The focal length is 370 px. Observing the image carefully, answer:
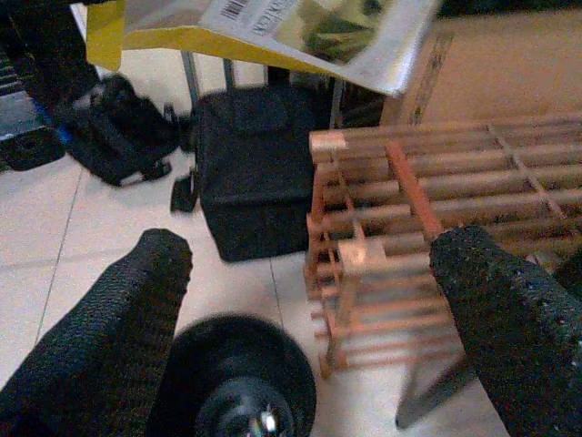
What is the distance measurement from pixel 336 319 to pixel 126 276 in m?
0.487

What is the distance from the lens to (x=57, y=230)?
0.949 m

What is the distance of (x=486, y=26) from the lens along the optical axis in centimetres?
48.7

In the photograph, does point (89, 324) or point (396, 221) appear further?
point (396, 221)

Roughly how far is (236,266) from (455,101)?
1.917 feet

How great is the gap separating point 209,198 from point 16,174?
751mm

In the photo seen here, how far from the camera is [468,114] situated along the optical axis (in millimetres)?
595

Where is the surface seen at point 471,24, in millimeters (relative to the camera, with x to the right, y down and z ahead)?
(238, -249, 479)

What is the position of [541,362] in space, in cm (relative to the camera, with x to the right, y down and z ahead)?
(4.4, 2.6, 6.3)

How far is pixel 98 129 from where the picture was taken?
0.908 m

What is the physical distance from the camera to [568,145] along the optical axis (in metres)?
0.501

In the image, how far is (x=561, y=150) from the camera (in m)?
0.491

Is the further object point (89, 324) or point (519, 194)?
point (519, 194)

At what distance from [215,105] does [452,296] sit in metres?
0.906

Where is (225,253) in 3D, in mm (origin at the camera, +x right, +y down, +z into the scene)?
(-154, 96, 866)

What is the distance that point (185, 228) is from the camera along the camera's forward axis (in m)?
0.948

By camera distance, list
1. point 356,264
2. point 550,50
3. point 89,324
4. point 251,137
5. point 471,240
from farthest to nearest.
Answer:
point 251,137 → point 550,50 → point 356,264 → point 471,240 → point 89,324

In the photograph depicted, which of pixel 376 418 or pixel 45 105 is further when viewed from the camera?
pixel 45 105

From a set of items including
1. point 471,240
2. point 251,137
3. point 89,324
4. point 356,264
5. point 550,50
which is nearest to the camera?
point 89,324

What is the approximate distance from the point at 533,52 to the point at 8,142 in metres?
1.290

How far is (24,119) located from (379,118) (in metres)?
1.039

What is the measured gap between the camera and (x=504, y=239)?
421 millimetres

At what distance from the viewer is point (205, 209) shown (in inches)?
29.92
